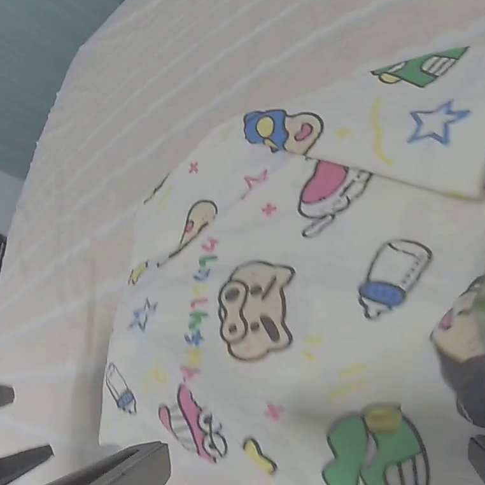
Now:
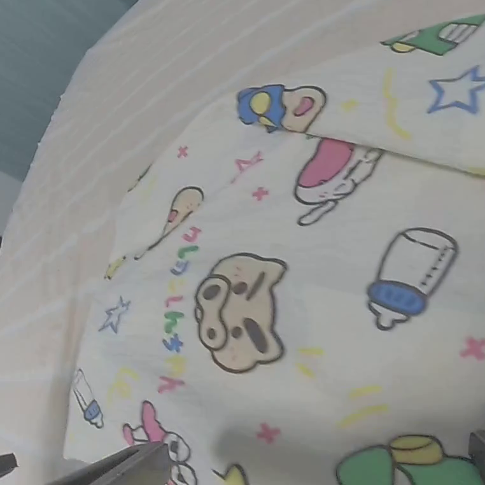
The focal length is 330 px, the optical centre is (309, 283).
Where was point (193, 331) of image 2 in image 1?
[216, 327]
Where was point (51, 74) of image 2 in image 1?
[45, 72]
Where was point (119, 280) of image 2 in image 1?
[143, 284]
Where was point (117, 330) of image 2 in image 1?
[144, 328]
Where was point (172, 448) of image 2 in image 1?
[206, 421]
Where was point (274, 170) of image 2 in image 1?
[279, 187]
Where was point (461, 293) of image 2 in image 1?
[433, 293]
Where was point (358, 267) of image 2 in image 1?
[352, 271]
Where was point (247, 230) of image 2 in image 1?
[259, 240]
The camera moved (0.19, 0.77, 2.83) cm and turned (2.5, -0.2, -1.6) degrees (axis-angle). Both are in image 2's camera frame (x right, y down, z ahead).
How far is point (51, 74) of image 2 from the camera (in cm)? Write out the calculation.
Same point in image 1: (45, 72)
Lens distortion: too large to triangulate
Estimated depth ≈ 123.8 cm
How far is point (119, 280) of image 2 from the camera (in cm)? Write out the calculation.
Same point in image 1: (143, 284)
Lens distortion: too large to triangulate
Estimated depth ≈ 17.5 cm
